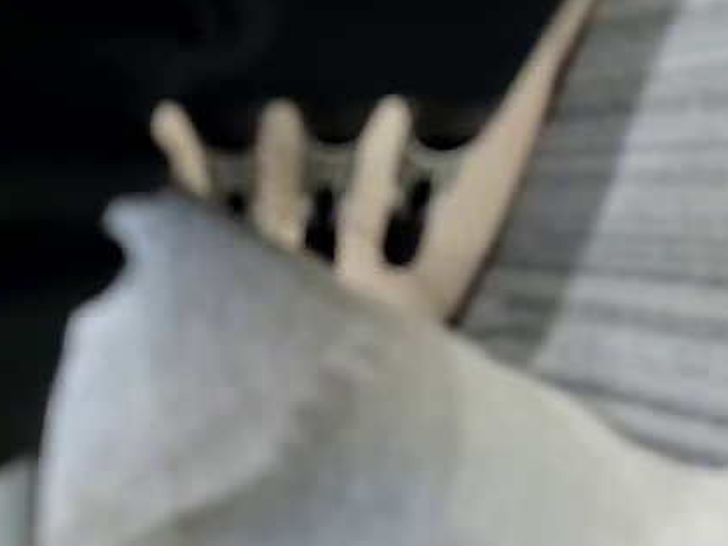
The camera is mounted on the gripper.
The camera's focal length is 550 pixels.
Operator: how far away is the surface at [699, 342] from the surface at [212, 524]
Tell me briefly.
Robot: ~0.382 meters
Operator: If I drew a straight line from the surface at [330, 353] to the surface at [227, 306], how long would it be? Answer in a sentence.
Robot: My estimate is 0.025 meters.
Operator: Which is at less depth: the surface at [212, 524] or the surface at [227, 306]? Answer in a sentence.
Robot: The surface at [212, 524] is closer.
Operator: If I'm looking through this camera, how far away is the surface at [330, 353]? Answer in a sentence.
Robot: The depth is 0.120 meters.
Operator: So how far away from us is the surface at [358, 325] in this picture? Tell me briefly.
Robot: Looks like 0.129 meters.
